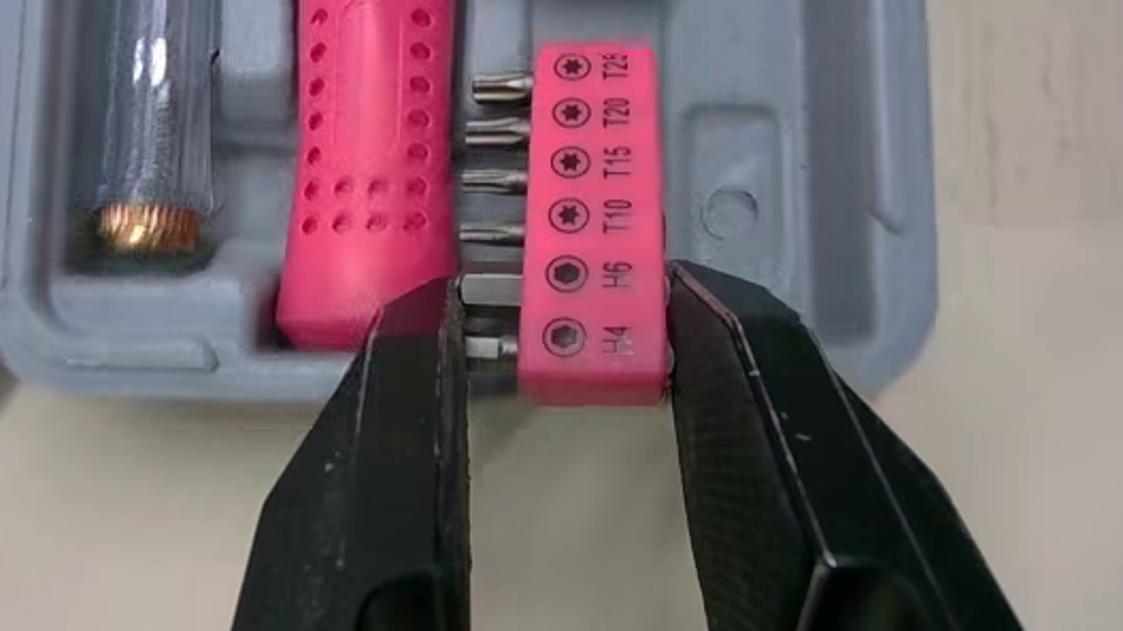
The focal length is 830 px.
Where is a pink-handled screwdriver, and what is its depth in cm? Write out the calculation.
Pixel: (373, 236)
Opposite edges: (300, 44), (451, 53)
Size in pixels = √((451 − 300)² + (53 − 44)²) = 151 px
Real size ≈ 2.0 cm
Distance from the camera = focal length × real size ÷ size in pixels = 830 × 2.0 ÷ 151 = 11.0 cm
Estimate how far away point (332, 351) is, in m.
0.106
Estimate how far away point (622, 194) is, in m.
0.101
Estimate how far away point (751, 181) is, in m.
0.116
